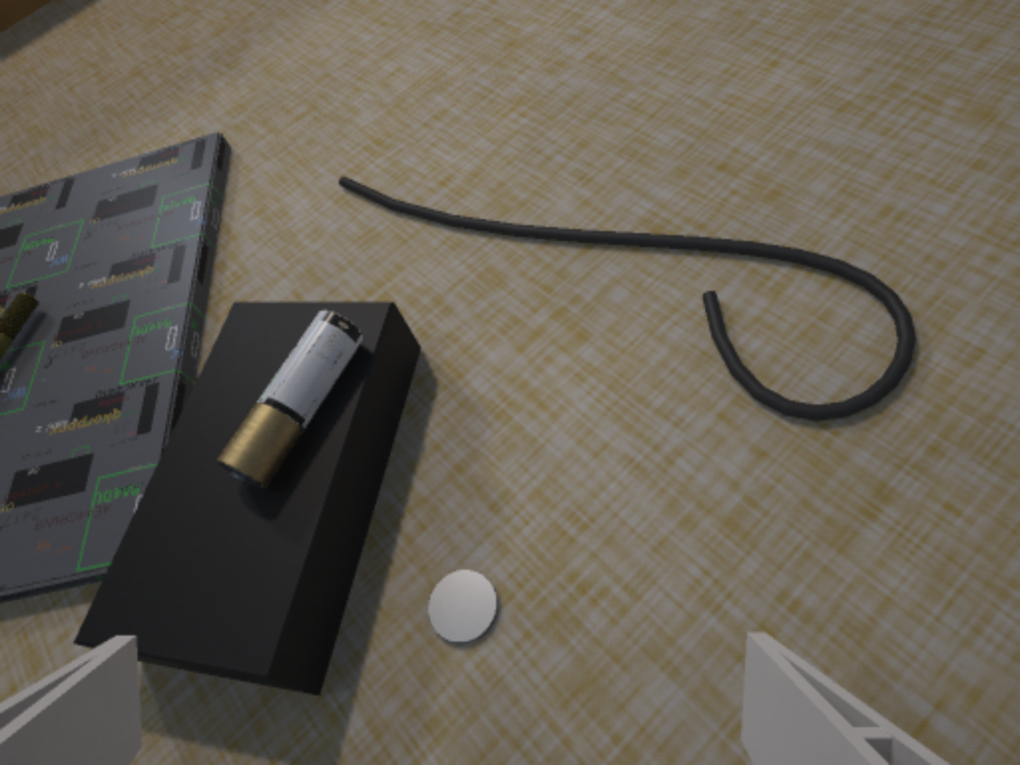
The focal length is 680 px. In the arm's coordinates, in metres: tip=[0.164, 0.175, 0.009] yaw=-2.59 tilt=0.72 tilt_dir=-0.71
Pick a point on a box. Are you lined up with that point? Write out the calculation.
Box: at (248, 542)
Where the gripper would land if lowered straight down: (533, 731)
Offset right in the image ≈ -0.068 m
Offset up in the image ≈ 0.043 m
Image right, in the arm's axes = (cos(yaw), sin(yaw)) = (cos(-2.59), sin(-2.59)) = (-0.852, -0.524)
Image up, in the arm's axes = (-sin(yaw), cos(yaw)) = (0.524, -0.852)
Move = offset right × image right + offset up × image up = -0.068 × (-0.852, -0.524) + 0.043 × (0.524, -0.852) = (0.080, -0.001) m
New position = tip + move = (0.164, 0.175) + (0.080, -0.001) = (0.244, 0.174) m
Length of the move = √(0.080² + (-0.001)²) = 0.080 m
Lined up (within 0.02 m)? 0.080 ≥ 0.02, so no
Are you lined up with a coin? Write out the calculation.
Coin: at (463, 606)
Where the gripper would land if lowered straight down: (533, 731)
Offset right in the image ≈ -0.017 m
Offset up in the image ≈ 0.029 m
Image right, in the arm's axes = (cos(yaw), sin(yaw)) = (cos(-2.59), sin(-2.59)) = (-0.852, -0.524)
Image up, in the arm's axes = (-sin(yaw), cos(yaw)) = (0.524, -0.852)
Move = offset right × image right + offset up × image up = -0.017 × (-0.852, -0.524) + 0.029 × (0.524, -0.852) = (0.030, -0.016) m
New position = tip + move = (0.164, 0.175) + (0.030, -0.016) = (0.194, 0.159) m
Length of the move = √(0.030² + (-0.016)²) = 0.034 m
Lined up (within 0.02 m)? 0.034 ≥ 0.02, so no
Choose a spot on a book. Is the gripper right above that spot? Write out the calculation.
Book: at (98, 351)
Where the gripper would land if lowered straight down: (533, 731)
Offset right in the image ≈ -0.157 m
Offset up in the image ≈ 0.130 m
Image right, in the arm's axes = (cos(yaw), sin(yaw)) = (cos(-2.59), sin(-2.59)) = (-0.852, -0.524)
Image up, in the arm's axes = (-sin(yaw), cos(yaw)) = (0.524, -0.852)
Move = offset right × image right + offset up × image up = -0.157 × (-0.852, -0.524) + 0.130 × (0.524, -0.852) = (0.202, -0.028) m
New position = tip + move = (0.164, 0.175) + (0.202, -0.028) = (0.366, 0.147) m
Length of the move = √(0.202² + (-0.028)²) = 0.204 m
Lined up (within 0.02 m)? 0.204 ≥ 0.02, so no
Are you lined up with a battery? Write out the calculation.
Battery: at (289, 401)
Where the gripper would land if lowered straight down: (533, 731)
Offset right in the image ≈ -0.055 m
Offset up in the image ≈ 0.076 m
Image right, in the arm's axes = (cos(yaw), sin(yaw)) = (cos(-2.59), sin(-2.59)) = (-0.852, -0.524)
Image up, in the arm's axes = (-sin(yaw), cos(yaw)) = (0.524, -0.852)
Move = offset right × image right + offset up × image up = -0.055 × (-0.852, -0.524) + 0.076 × (0.524, -0.852) = (0.087, -0.036) m
New position = tip + move = (0.164, 0.175) + (0.087, -0.036) = (0.251, 0.139) m
Length of the move = √(0.087² + (-0.036)²) = 0.094 m
Lined up (within 0.02 m)? 0.094 ≥ 0.02, so no
